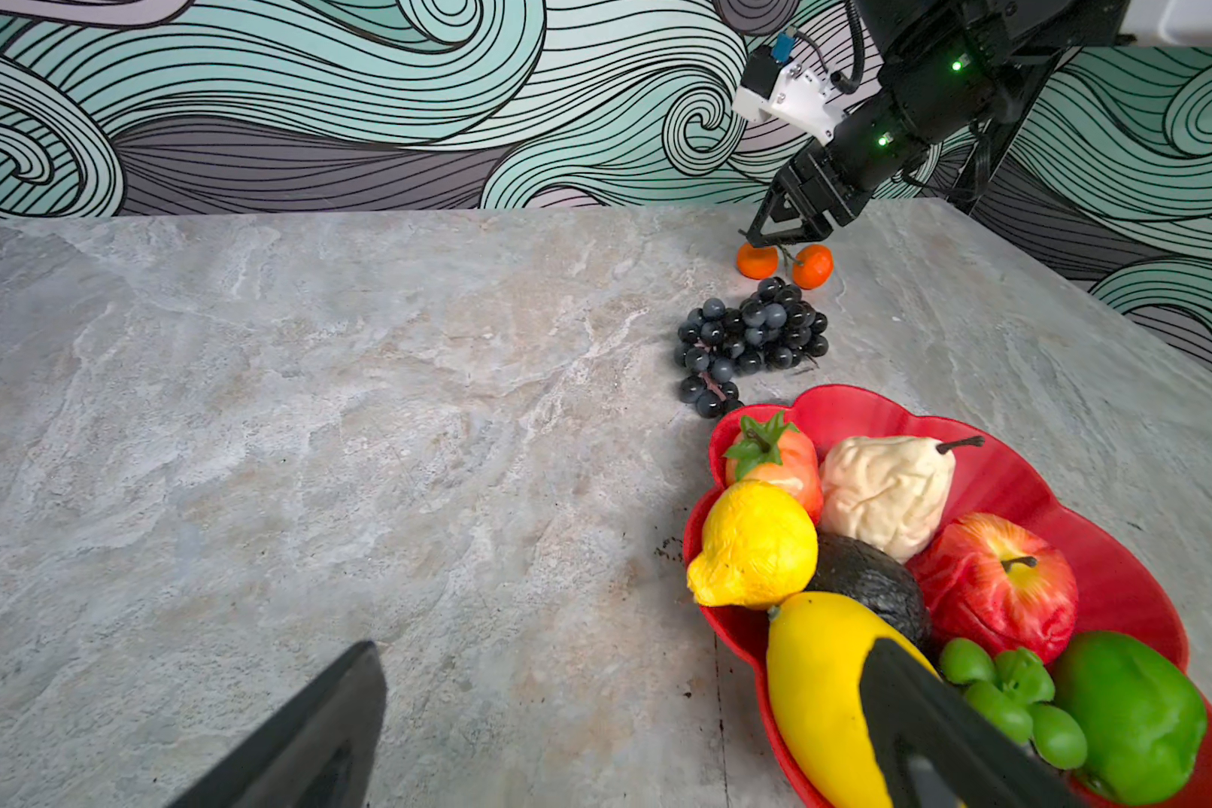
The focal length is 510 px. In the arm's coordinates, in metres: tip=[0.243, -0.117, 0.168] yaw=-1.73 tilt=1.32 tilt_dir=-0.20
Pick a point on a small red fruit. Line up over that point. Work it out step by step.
Small red fruit: at (996, 580)
Spot straight below the gripper: below the image
Offset right in the image: about 0.195 m
Offset up in the image: about 0.080 m
Image right, in the arm's axes = (cos(yaw), sin(yaw)) = (cos(-1.73), sin(-1.73)) = (-0.159, -0.987)
Image up, in the arm's axes = (-sin(yaw), cos(yaw)) = (0.987, -0.159)
Move = offset right * image right + offset up * image up = 0.195 * (-0.159, -0.987) + 0.080 * (0.987, -0.159) = (0.048, -0.205) m
New position = tip + move = (0.243, -0.117) + (0.048, -0.205) = (0.291, -0.322) m
Distance to move = sqrt(0.048^2 + (-0.205)^2) = 0.211 m
Lined up before the move (within 0.02 m)? 0.211 >= 0.02, so no
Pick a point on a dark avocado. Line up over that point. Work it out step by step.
Dark avocado: at (855, 571)
Spot straight below the gripper: below the image
Offset right in the image: about 0.131 m
Offset up in the image: about 0.086 m
Image right, in the arm's axes = (cos(yaw), sin(yaw)) = (cos(-1.73), sin(-1.73)) = (-0.159, -0.987)
Image up, in the arm's axes = (-sin(yaw), cos(yaw)) = (0.987, -0.159)
Move = offset right * image right + offset up * image up = 0.131 * (-0.159, -0.987) + 0.086 * (0.987, -0.159) = (0.064, -0.143) m
New position = tip + move = (0.243, -0.117) + (0.064, -0.143) = (0.307, -0.260) m
Distance to move = sqrt(0.064^2 + (-0.143)^2) = 0.157 m
Lined up before the move (within 0.02 m)? 0.157 >= 0.02, so no
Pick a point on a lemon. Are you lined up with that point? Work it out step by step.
Lemon: at (755, 565)
Spot straight below the gripper: below the image
Offset right in the image: about 0.072 m
Offset up in the image: about 0.074 m
Image right, in the arm's axes = (cos(yaw), sin(yaw)) = (cos(-1.73), sin(-1.73)) = (-0.159, -0.987)
Image up, in the arm's axes = (-sin(yaw), cos(yaw)) = (0.987, -0.159)
Move = offset right * image right + offset up * image up = 0.072 * (-0.159, -0.987) + 0.074 * (0.987, -0.159) = (0.062, -0.083) m
New position = tip + move = (0.243, -0.117) + (0.062, -0.083) = (0.305, -0.200) m
Distance to move = sqrt(0.062^2 + (-0.083)^2) = 0.104 m
Lined up (within 0.02 m)? 0.104 >= 0.02, so no
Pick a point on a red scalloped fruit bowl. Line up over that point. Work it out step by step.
Red scalloped fruit bowl: at (1001, 486)
Spot straight below the gripper: below the image
Offset right in the image: about 0.263 m
Offset up in the image: about 0.157 m
Image right, in the arm's axes = (cos(yaw), sin(yaw)) = (cos(-1.73), sin(-1.73)) = (-0.159, -0.987)
Image up, in the arm's axes = (-sin(yaw), cos(yaw)) = (0.987, -0.159)
Move = offset right * image right + offset up * image up = 0.263 * (-0.159, -0.987) + 0.157 * (0.987, -0.159) = (0.113, -0.285) m
New position = tip + move = (0.243, -0.117) + (0.113, -0.285) = (0.356, -0.402) m
Distance to move = sqrt(0.113^2 + (-0.285)^2) = 0.307 m
Lined up before the move (within 0.02 m)? 0.307 >= 0.02, so no
